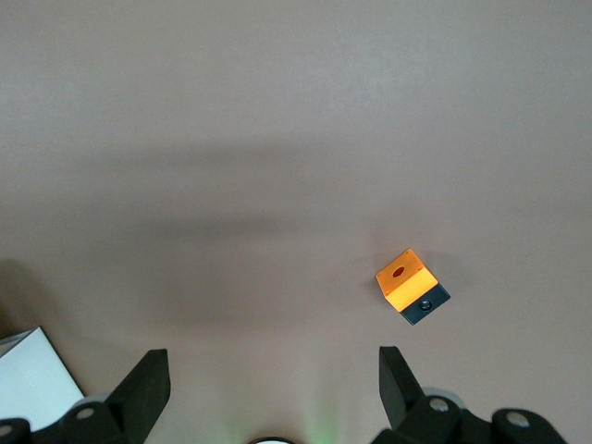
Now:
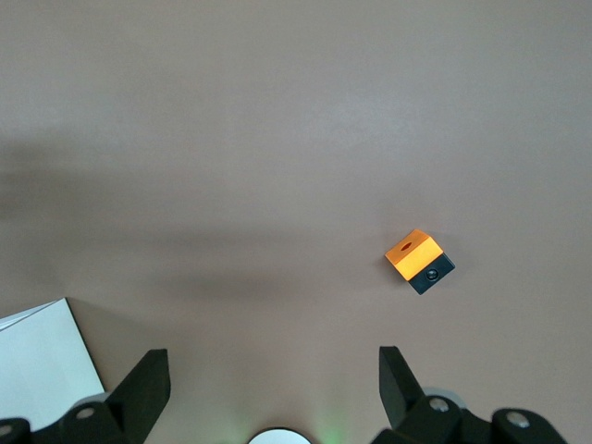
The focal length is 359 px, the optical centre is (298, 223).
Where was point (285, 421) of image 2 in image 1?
[277, 431]
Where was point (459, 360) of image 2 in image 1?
[451, 373]
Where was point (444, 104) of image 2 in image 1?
[444, 111]
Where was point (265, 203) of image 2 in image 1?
[243, 225]
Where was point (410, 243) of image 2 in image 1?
[402, 268]
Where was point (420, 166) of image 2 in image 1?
[415, 182]
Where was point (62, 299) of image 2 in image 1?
[37, 327]
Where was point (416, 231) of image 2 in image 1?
[410, 253]
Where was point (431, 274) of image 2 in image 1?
[424, 304]
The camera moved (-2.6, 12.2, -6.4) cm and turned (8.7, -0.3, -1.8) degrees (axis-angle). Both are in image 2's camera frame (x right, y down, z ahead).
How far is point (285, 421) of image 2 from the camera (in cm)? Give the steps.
Same point in image 1: (277, 431)
Lens distortion: small
Corrected for the turn = (277, 431) rotated by (-8.7, 0.3, 1.8) degrees = (269, 511)
Shift in y = 511 - 421 = 90 px
Pixels from centre = 511 - 223 = 288 px
Depth = (focal length × move down - pixels from centre × move ahead) / shift = (359 × 12.2 - 288 × (-6.4)) / 90 = (4379.8 - (-1843.2)) / 90 = 6223 / 90 = 69.1 cm
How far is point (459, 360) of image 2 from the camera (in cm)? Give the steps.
Same point in image 1: (451, 373)
Lens distortion: small
Corrected for the turn = (451, 373) rotated by (-8.7, 0.3, 1.8) degrees = (460, 448)
Shift in y = 448 - 360 = 88 px
Pixels from centre = 448 - 223 = 225 px
Depth = (focal length × move down - pixels from centre × move ahead) / shift = (359 × 12.2 - 225 × (-6.4)) / 88 = (4379.8 - (-1440)) / 88 = 5819.8 / 88 = 66.1 cm
